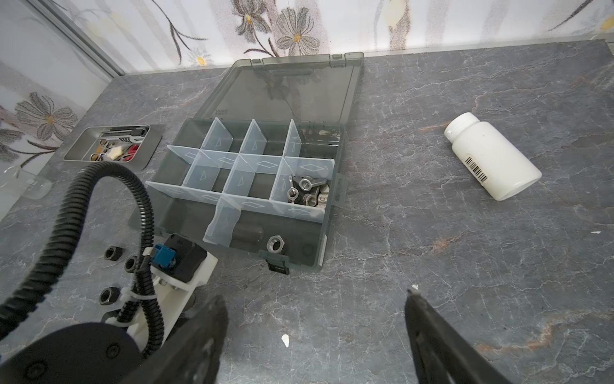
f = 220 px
> If this image loads line by line from the top down, which of the single silver nut at (275, 244) or the white bottle at (491, 156) appears on screen first?
Options: the single silver nut | the white bottle
the white bottle
> If you slide a card upward over the picture from the bottom, which of the single silver nut at (275, 244) or the white bottle at (491, 156) disappears sooner?
Options: the single silver nut | the white bottle
the single silver nut
> If I push the white bottle at (491, 156) from its right side, will it move away from the centre or toward the centre of the photo?
Options: away from the centre | toward the centre
toward the centre
> To bring the single silver nut at (275, 244) within the gripper's grasp, should the gripper travel toward the camera image's left side?
Options: no | yes
yes
> Drawing a vertical line through the white bottle at (491, 156), how many of the single silver nut at (275, 244) and the white bottle at (491, 156) lie strictly to its left in the picture: none or one?
Options: none | one
one
